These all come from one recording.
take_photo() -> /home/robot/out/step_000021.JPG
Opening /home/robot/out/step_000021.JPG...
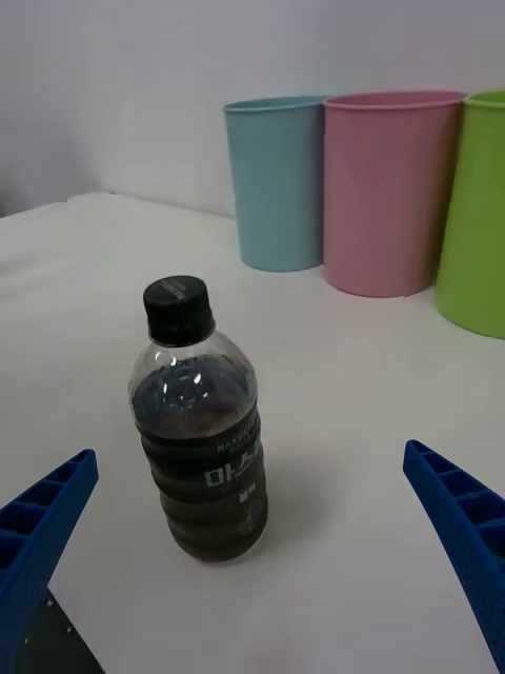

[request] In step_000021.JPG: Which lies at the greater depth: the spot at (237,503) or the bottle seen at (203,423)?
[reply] That would be the spot at (237,503).
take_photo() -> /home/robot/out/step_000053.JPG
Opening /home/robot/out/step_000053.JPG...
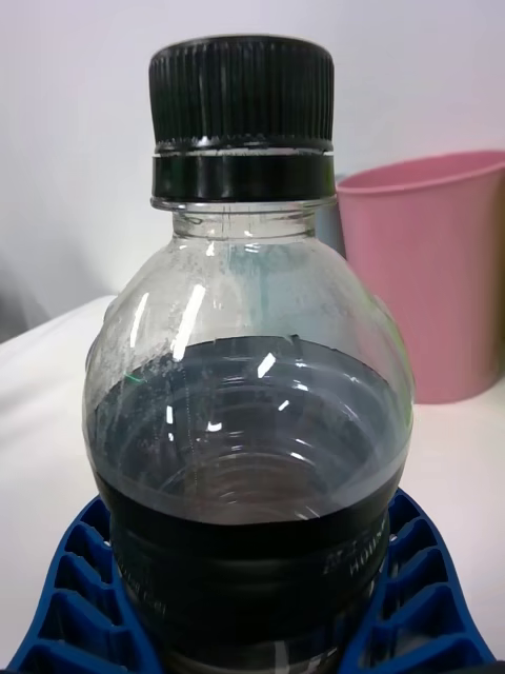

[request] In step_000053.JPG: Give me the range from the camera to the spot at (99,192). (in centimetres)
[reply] That's 92.3 cm.
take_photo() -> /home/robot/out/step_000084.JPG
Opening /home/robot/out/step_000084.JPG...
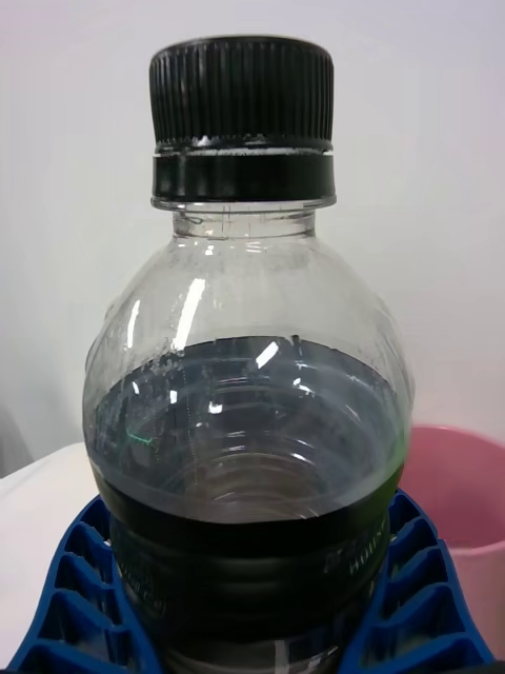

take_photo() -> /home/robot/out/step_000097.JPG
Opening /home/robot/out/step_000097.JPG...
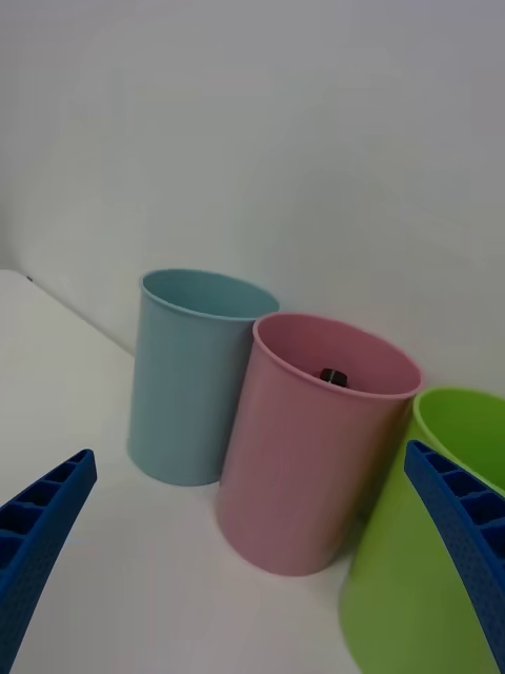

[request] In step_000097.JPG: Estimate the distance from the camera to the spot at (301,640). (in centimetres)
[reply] 36.3 cm, roughly.
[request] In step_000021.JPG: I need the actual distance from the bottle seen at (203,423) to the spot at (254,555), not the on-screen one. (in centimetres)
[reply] Best guess: 12.8 cm.
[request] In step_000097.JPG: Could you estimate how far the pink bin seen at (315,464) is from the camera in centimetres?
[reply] It's about 36.3 cm away.
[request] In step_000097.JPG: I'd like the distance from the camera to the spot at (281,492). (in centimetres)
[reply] 38.3 cm.
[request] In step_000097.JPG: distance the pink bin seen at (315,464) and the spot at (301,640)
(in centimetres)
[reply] Roughly 15.8 cm in a straight line.
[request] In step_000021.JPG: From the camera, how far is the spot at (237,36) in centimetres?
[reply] Approximately 66.8 cm.
